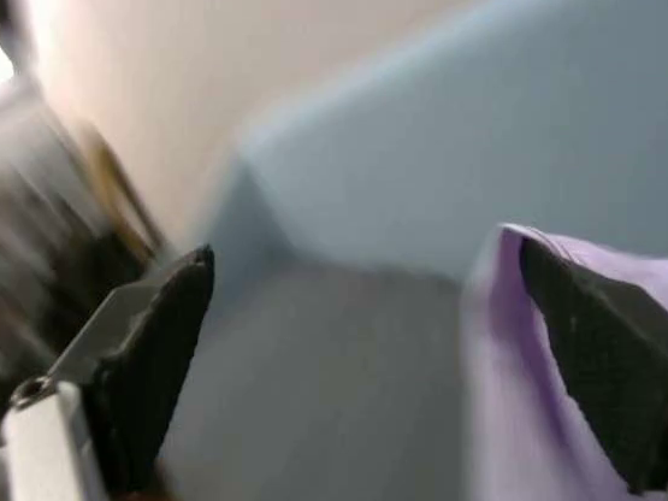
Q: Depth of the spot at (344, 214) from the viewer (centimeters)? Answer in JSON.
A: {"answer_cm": 104.3}
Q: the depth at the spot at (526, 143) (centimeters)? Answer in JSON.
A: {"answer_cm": 60.4}
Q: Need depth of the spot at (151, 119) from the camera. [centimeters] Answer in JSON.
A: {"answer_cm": 208.5}
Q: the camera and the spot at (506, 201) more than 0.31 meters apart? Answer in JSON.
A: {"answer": true}
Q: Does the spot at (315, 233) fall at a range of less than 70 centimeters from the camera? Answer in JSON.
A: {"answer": false}
